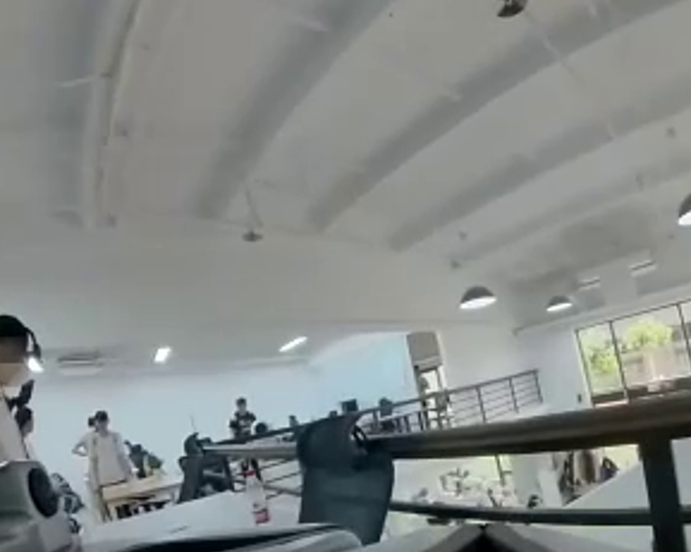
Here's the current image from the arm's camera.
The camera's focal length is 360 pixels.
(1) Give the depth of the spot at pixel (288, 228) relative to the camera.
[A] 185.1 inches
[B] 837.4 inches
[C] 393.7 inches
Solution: A
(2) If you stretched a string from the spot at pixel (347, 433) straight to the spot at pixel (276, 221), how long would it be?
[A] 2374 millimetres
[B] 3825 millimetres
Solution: B
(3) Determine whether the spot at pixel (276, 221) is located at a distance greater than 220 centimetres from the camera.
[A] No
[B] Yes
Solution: B
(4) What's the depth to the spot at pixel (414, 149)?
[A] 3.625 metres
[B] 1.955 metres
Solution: A
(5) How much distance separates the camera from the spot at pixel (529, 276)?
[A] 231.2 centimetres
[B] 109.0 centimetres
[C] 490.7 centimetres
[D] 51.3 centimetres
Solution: C
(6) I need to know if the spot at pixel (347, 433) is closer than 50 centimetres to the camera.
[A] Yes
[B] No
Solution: B
